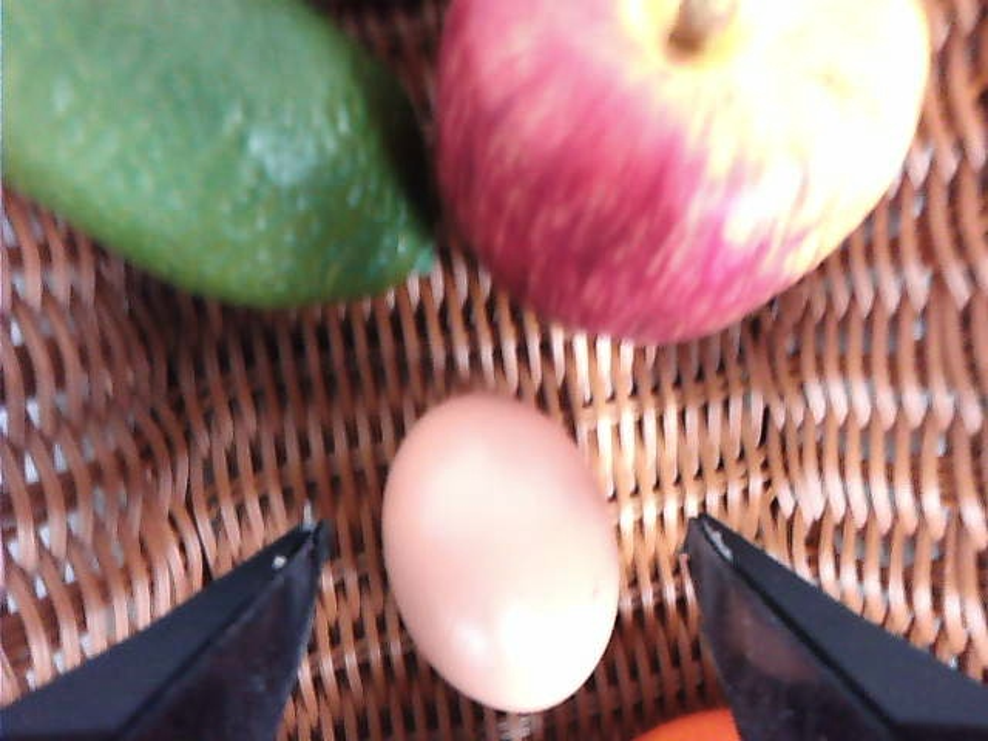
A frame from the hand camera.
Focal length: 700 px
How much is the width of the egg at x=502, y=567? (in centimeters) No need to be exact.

4 cm.

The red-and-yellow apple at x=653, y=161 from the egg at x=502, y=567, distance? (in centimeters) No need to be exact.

7 cm.

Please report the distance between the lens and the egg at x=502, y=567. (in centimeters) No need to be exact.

12 cm.

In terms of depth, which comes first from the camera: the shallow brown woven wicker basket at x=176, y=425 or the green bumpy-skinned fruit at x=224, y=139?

The green bumpy-skinned fruit.

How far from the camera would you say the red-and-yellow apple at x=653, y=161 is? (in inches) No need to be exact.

3 in.

